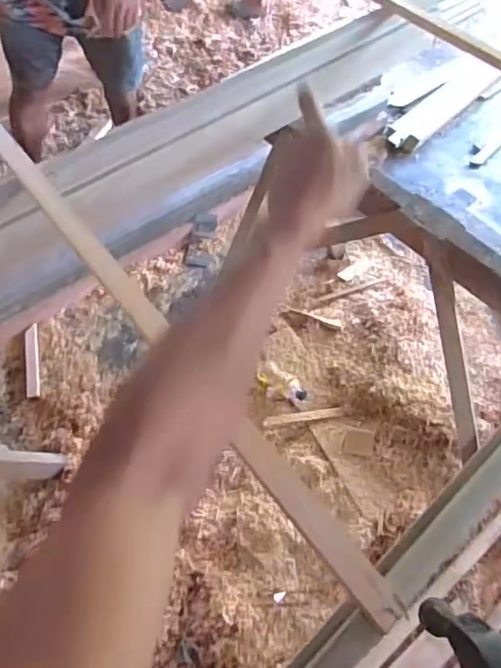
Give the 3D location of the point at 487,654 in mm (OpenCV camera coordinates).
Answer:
(175, 234, 421)

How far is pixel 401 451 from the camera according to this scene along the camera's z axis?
1.533m

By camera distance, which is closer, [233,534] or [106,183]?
[233,534]

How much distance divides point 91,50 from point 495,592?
6.429ft

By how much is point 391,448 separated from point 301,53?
104.6cm

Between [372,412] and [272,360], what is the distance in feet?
1.125

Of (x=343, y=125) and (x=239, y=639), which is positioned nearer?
(x=239, y=639)

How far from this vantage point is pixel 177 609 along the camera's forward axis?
4.388 feet

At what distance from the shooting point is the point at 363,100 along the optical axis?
2296mm

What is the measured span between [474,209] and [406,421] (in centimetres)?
117.6

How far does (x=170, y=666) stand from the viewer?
1.282 m

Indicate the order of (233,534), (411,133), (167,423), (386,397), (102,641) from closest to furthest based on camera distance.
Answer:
(102,641) < (167,423) < (233,534) < (386,397) < (411,133)

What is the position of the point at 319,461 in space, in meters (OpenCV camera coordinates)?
(0.192, 0.344, 1.552)

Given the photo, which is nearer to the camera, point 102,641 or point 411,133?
point 102,641

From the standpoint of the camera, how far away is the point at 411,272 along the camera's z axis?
2.125 metres

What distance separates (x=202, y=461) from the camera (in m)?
0.383

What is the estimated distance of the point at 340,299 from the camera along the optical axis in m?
1.938

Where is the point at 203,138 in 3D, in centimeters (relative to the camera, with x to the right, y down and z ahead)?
(-16.6, -69.9, 194.9)

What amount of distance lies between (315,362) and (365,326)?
219 millimetres

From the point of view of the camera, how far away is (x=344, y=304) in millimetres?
1911

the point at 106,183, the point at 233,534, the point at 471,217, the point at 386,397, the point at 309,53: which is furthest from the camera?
the point at 471,217

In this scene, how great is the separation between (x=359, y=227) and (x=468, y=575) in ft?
3.025

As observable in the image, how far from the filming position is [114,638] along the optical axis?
27.0cm
